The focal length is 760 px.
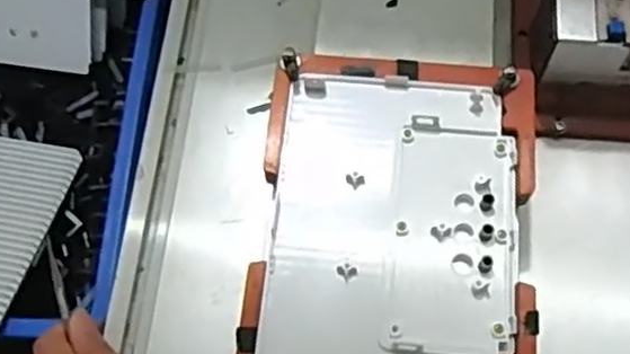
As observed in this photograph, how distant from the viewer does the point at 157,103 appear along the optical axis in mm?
546

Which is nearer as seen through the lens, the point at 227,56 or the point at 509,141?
the point at 509,141

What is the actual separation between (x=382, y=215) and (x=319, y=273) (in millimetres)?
50

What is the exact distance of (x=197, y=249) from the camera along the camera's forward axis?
49.8cm

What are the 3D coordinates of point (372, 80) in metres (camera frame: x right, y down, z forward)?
(0.035, -0.059, 0.470)

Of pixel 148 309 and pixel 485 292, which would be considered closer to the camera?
pixel 485 292

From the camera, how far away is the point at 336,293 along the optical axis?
419mm

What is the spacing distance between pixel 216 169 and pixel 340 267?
0.449ft

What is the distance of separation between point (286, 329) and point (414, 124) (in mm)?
144

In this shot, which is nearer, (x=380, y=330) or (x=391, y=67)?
(x=380, y=330)

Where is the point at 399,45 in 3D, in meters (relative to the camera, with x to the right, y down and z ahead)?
(0.058, -0.089, 0.520)

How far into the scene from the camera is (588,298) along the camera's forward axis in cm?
48.3

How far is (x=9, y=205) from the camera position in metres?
0.60

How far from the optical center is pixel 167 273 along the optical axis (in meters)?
0.49

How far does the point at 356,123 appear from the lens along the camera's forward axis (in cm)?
45.9

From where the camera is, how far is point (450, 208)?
0.44 m

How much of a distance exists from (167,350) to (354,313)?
0.13 metres

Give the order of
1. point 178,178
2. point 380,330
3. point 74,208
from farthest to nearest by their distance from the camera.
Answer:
point 74,208, point 178,178, point 380,330

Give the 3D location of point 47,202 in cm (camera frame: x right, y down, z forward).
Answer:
(-21.0, 2.0, 60.9)

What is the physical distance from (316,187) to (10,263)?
26.5 centimetres

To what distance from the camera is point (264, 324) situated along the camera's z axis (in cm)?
41.4

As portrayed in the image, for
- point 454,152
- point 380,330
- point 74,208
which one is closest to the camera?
point 380,330

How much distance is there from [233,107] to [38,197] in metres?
0.19
